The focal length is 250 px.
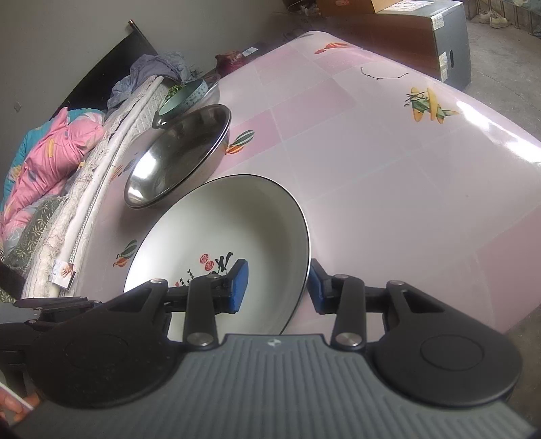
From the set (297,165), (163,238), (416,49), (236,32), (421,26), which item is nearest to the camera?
(163,238)

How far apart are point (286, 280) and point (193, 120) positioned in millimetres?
325

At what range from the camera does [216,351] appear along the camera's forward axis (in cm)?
5.2

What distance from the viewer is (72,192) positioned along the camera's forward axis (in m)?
0.528

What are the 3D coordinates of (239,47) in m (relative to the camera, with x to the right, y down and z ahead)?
(-0.267, -1.245, 1.676)

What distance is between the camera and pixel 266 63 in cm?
50.5

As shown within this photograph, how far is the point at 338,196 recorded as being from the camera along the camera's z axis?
8.09 inches

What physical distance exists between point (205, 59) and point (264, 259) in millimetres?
1999

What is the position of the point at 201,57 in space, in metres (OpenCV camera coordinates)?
(-0.564, -1.164, 1.667)

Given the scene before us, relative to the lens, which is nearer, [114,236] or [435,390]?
[435,390]

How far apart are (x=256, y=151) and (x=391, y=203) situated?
0.176 meters

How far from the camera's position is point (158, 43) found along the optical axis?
149.5 centimetres

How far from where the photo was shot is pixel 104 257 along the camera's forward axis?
1.098 ft

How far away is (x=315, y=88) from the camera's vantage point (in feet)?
1.082

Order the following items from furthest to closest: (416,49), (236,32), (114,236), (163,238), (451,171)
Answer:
(236,32)
(416,49)
(114,236)
(163,238)
(451,171)

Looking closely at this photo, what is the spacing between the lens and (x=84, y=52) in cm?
131.3

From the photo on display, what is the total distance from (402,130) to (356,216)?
10.5cm

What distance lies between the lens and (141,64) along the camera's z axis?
1430 mm

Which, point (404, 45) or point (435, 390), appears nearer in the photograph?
point (435, 390)

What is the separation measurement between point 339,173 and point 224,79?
487 mm

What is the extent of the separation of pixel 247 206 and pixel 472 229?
0.553 feet

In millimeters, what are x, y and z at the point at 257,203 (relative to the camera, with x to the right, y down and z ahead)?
(-12, -3, 189)

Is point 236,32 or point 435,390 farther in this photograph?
point 236,32
